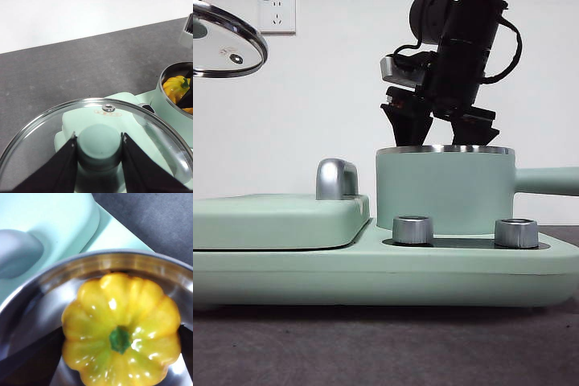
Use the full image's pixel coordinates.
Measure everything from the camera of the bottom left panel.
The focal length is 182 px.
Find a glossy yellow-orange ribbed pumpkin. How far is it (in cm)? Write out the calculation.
Position in the image: (121, 347)
Edge pixels: (63, 329), (177, 329)
Apparent size = 177 - 63 = 114 px
Physical size ≈ 6.2 cm
Depth = focal length * physical size / apparent size = 182 * 6.2 / 114 = 9.9 cm
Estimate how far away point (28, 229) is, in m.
0.144
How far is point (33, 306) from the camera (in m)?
0.108
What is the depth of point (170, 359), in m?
0.095
